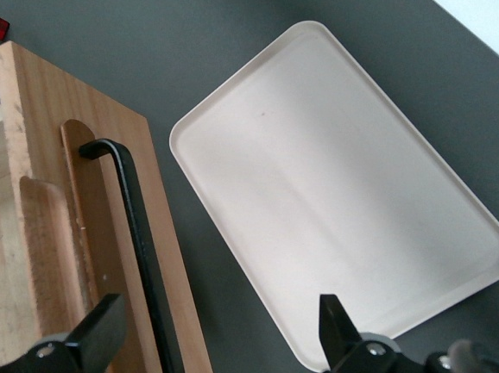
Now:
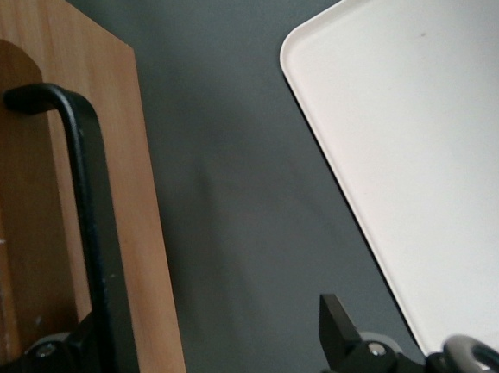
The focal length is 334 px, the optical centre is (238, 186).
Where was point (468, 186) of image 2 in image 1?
[311, 219]
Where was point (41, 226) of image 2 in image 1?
moved
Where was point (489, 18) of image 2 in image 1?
[303, 97]
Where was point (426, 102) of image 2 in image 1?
[273, 160]
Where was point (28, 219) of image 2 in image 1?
moved
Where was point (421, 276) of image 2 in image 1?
[290, 296]
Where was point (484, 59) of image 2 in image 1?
[306, 126]
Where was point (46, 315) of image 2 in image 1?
moved
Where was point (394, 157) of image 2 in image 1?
[257, 204]
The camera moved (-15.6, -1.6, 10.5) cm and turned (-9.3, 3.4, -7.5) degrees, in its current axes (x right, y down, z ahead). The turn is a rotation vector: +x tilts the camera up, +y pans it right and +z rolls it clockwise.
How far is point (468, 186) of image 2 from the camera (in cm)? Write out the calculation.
In image 1: (311, 219)
Lens distortion: small
Corrected for the turn = (311, 219) rotated by (9.3, -3.4, 7.5) degrees = (289, 173)
Parallax in x = 289 − 468 = -179 px
Pixels from centre = 289 − 238 = 51 px
Depth = (focal length × move right − pixels from centre × move ahead) ÷ parallax = (334 × (-15.6) − 51 × 10.5) ÷ (-179) = (-5210.4 − 535.5) ÷ (-179) = -5745.9 ÷ (-179) = 32.1 cm
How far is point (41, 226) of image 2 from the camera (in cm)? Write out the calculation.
In image 1: it moved, so can't triangulate
Depth by eye ≈ 13.9 cm
